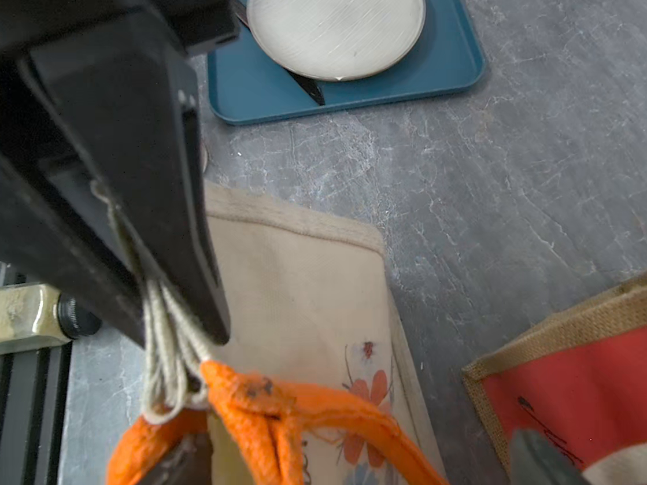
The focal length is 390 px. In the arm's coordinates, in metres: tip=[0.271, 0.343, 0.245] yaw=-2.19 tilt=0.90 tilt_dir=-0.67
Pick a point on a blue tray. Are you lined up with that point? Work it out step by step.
Blue tray: pixel (254, 92)
Where the gripper would land if lowered straight down: (344, 431)
Error right in the picture ≈ -0.108 m
Error up in the picture ≈ 0.314 m
Picture right, in the arm's axes = (cos(yaw), sin(yaw)) = (cos(-2.19), sin(-2.19)) = (-0.580, -0.814)
Picture up, in the arm's axes = (-sin(yaw), cos(yaw)) = (0.814, -0.580)
Move = error right * picture right + error up * picture up = -0.108 * (-0.580, -0.814) + 0.314 * (0.814, -0.580) = (0.318, -0.094) m
New position = tip + move = (0.271, 0.343) + (0.318, -0.094) = (0.589, 0.249) m
Length of the move = sqrt(0.318^2 + (-0.094)^2) = 0.332 m
Lined up (within 0.02 m)? 0.332 >= 0.02, so no
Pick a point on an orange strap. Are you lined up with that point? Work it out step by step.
Orange strap: pixel (266, 410)
Where the gripper would land if lowered straight down: (344, 431)
Error right in the picture ≈ -0.023 m
Error up in the picture ≈ 0.008 m
Picture right, in the arm's axes = (cos(yaw), sin(yaw)) = (cos(-2.19), sin(-2.19)) = (-0.580, -0.814)
Picture up, in the arm's axes = (-sin(yaw), cos(yaw)) = (0.814, -0.580)
Move = error right * picture right + error up * picture up = -0.023 * (-0.580, -0.814) + 0.008 * (0.814, -0.580) = (0.020, 0.014) m
New position = tip + move = (0.271, 0.343) + (0.020, 0.014) = (0.291, 0.357) m
Length of the move = sqrt(0.020^2 + 0.014^2) = 0.024 m
Lined up (within 0.02 m)? 0.024 >= 0.02, so no
